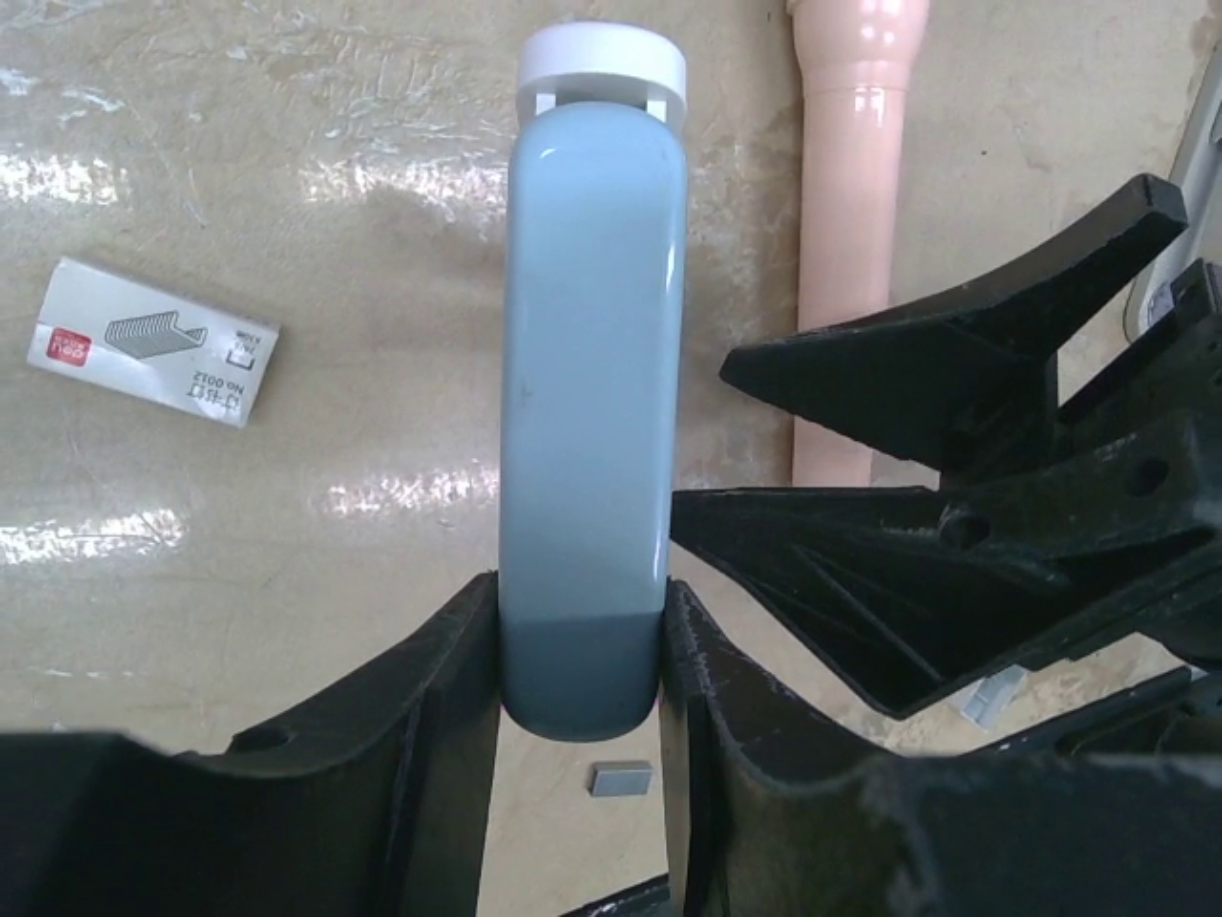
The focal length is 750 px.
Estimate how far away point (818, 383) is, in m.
0.23
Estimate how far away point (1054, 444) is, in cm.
18.5
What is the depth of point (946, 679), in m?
0.17
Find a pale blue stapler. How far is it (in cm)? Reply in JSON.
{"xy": [589, 381], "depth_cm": 11.5}
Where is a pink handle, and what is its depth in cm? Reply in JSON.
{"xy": [860, 191], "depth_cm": 26.3}
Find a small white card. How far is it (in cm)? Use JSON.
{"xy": [153, 339], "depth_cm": 19.9}
